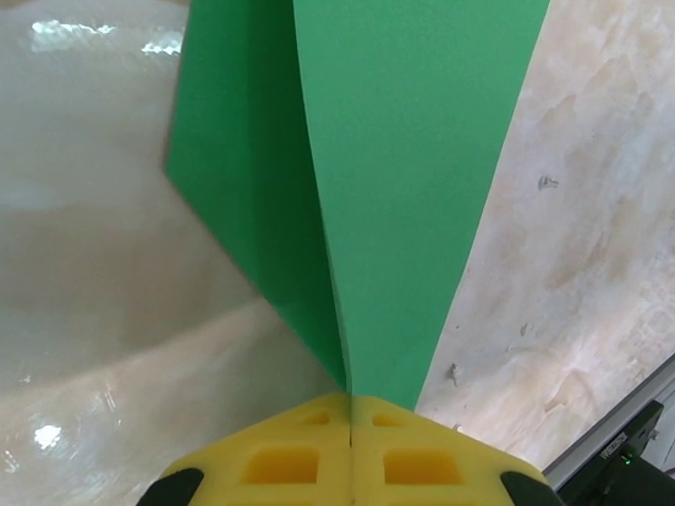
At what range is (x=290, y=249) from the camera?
11.0 cm

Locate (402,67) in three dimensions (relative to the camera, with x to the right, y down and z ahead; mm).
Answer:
(15, -42, 109)

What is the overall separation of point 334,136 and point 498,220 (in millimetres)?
82

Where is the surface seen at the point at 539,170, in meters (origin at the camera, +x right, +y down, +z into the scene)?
(0.071, -0.029, 0.167)

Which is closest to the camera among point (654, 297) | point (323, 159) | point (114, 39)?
point (114, 39)

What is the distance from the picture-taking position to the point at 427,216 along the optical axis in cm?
12.6

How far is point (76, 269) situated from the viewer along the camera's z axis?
0.086 metres

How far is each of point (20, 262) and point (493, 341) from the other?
0.170m

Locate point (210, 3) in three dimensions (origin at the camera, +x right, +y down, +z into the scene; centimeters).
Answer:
(-2.1, -4.2, 8.1)

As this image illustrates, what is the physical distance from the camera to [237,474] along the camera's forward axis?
0.065 m

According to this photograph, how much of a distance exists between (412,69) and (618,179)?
14.8cm

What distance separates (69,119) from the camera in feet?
0.249

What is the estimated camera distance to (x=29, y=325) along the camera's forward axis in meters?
0.085

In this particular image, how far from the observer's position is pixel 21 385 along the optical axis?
0.088m

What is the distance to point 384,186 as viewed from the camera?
0.115 m

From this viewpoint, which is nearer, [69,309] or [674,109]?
[69,309]

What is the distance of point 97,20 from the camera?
7.3cm

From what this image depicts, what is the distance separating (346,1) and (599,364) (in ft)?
0.977

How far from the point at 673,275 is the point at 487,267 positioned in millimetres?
248

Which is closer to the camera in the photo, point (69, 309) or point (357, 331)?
point (69, 309)

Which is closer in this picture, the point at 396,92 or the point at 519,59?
the point at 396,92

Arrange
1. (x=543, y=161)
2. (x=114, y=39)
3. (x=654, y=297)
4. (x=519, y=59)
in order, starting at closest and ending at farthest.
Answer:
(x=114, y=39), (x=519, y=59), (x=543, y=161), (x=654, y=297)

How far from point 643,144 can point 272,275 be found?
0.638ft
